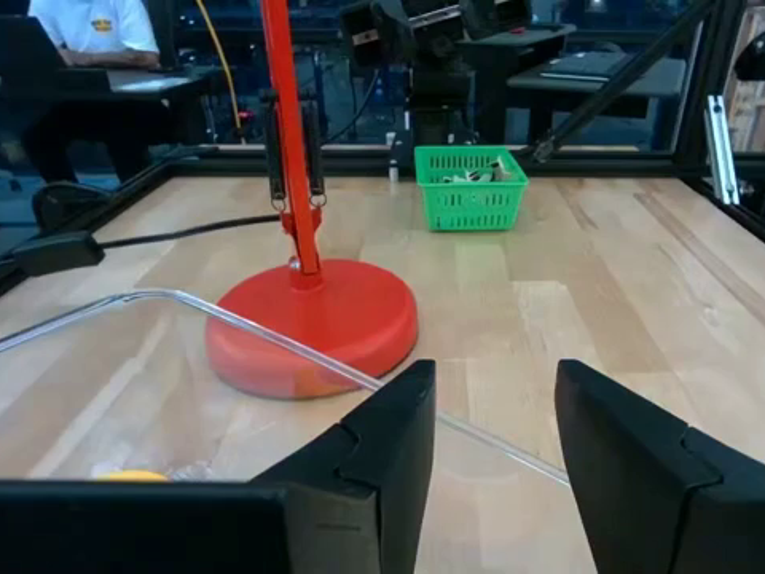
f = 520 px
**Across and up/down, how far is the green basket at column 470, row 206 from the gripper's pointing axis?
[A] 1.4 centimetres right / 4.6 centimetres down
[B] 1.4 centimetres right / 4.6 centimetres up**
A

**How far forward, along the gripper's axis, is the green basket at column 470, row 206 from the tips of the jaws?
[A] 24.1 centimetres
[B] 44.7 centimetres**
B

